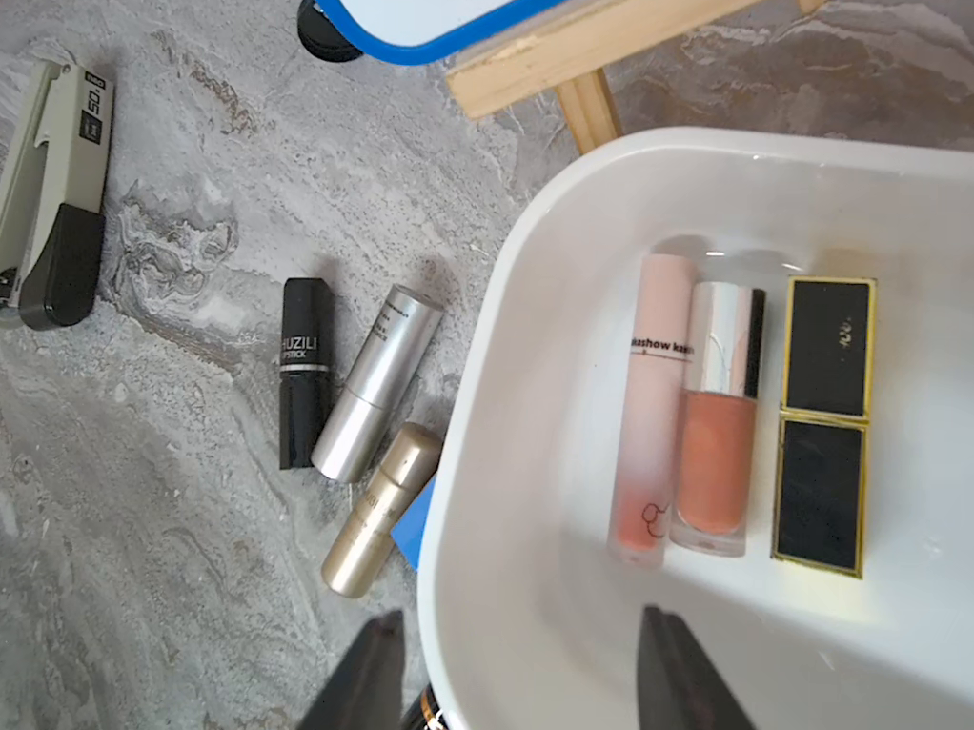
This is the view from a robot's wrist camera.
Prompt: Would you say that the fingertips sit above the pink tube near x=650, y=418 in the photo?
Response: no

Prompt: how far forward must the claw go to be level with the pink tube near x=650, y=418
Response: 3.9 inches

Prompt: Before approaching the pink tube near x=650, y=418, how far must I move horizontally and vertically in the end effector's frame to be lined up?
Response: right: 1.3 inches; down: 1.4 inches

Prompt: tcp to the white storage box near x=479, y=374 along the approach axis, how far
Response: 3.4 inches

